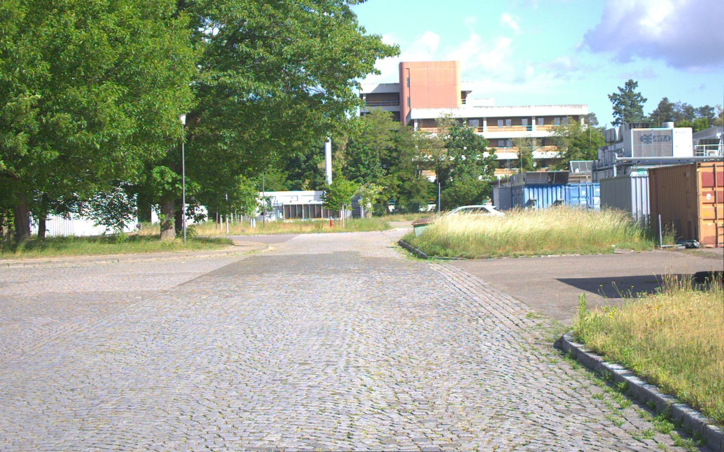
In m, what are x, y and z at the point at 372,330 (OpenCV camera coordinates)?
(0.16, 1.36, 16.16)

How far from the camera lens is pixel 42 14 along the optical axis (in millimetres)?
42461

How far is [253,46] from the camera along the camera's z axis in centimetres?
5192

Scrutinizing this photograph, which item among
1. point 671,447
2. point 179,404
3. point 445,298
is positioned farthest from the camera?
point 445,298

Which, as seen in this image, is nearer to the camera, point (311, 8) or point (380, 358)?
point (380, 358)

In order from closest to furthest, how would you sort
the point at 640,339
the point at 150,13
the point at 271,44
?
the point at 640,339
the point at 150,13
the point at 271,44

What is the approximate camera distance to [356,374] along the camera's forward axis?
11880 millimetres

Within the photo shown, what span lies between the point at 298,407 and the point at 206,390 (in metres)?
1.38

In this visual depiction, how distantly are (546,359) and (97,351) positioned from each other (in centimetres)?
493

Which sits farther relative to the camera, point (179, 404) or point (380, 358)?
point (380, 358)

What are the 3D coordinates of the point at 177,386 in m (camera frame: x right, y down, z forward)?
(-1.59, 1.43, 11.27)

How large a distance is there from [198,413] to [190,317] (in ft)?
29.1

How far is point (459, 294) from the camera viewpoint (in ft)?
76.7

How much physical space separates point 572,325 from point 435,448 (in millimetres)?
8967

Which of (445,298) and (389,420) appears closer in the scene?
(389,420)

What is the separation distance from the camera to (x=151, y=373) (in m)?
12.3

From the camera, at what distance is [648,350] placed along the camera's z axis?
1209cm

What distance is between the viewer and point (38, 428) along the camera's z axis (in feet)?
30.7

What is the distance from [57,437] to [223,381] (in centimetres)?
283

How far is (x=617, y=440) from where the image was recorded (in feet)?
28.7

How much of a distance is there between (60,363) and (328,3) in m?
42.9

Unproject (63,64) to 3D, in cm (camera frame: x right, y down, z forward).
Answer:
(-907, -477, 3956)

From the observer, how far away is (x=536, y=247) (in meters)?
38.3
